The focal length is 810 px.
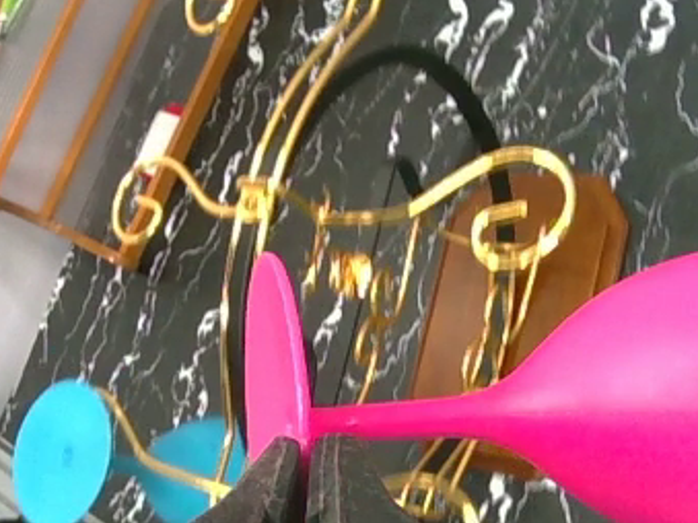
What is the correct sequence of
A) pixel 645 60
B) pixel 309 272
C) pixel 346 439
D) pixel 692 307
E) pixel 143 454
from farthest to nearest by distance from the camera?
pixel 309 272 → pixel 645 60 → pixel 143 454 → pixel 692 307 → pixel 346 439

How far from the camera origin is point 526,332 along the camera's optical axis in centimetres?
55.8

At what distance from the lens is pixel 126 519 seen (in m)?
0.736

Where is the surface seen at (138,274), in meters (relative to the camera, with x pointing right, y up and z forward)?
(-0.213, -0.015, 0.827)

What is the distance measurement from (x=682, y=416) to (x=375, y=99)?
22.77 inches

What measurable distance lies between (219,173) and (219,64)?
0.114 metres

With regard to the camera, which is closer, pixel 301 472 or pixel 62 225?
pixel 301 472

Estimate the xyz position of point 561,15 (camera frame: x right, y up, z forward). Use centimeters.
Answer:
(16.2, 18.6, 64.0)

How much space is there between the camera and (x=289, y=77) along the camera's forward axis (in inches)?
31.06

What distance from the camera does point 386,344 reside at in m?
0.635

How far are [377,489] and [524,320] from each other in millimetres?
467

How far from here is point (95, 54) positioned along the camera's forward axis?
0.899 meters

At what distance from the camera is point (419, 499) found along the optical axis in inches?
22.30

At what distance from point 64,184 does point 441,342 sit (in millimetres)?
514

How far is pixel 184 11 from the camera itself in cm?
90.7

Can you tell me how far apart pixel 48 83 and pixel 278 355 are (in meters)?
0.775

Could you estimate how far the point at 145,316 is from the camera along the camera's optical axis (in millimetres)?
803

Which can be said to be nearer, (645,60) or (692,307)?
(692,307)

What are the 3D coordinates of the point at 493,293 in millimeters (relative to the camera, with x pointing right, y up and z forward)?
(101, -23, 567)

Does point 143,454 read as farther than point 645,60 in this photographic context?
No

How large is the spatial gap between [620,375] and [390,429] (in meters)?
0.052

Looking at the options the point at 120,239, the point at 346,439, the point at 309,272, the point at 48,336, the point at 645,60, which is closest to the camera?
the point at 346,439

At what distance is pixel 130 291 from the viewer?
826 mm
